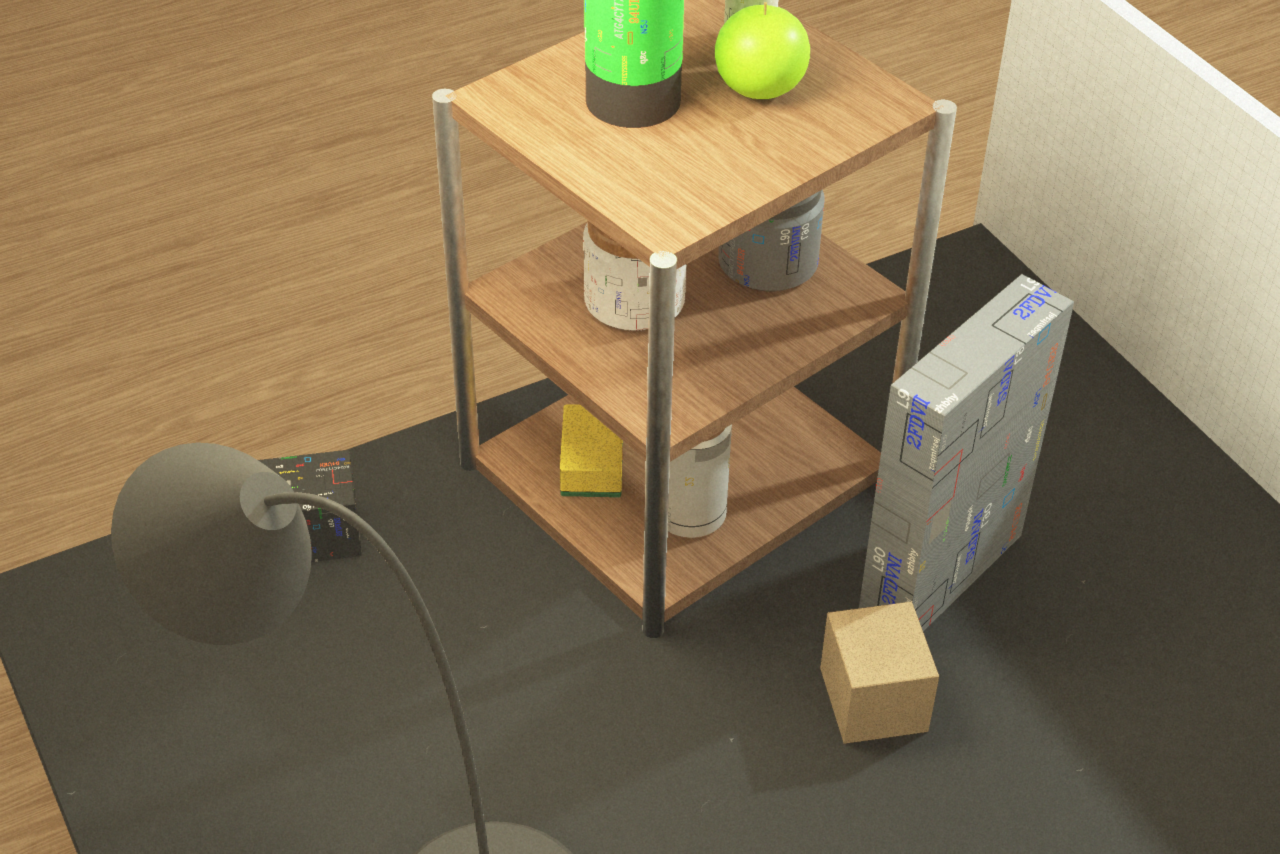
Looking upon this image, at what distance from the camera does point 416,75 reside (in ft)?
11.947

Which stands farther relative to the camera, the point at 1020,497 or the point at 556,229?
the point at 556,229

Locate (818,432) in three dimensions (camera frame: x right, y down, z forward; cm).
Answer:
(17.1, 0.5, 183.4)

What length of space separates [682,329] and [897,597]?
29.3 cm

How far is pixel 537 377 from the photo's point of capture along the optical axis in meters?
3.048

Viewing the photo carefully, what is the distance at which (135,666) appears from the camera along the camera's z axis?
1.643 metres

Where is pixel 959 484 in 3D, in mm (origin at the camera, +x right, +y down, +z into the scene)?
(261, 47, 1567)

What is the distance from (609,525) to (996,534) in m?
0.347

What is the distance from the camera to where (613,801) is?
1551 millimetres

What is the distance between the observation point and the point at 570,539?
5.681 ft

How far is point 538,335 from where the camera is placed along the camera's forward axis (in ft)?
5.335

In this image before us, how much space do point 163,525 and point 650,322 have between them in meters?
0.387

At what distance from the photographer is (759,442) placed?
1823mm

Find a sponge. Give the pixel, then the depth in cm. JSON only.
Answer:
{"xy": [589, 456], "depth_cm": 175.4}

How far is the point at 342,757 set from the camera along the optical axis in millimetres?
1579

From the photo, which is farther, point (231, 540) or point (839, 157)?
point (839, 157)

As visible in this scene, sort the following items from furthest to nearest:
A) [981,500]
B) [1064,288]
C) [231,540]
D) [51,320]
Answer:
[51,320]
[1064,288]
[981,500]
[231,540]

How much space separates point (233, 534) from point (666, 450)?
39.7cm
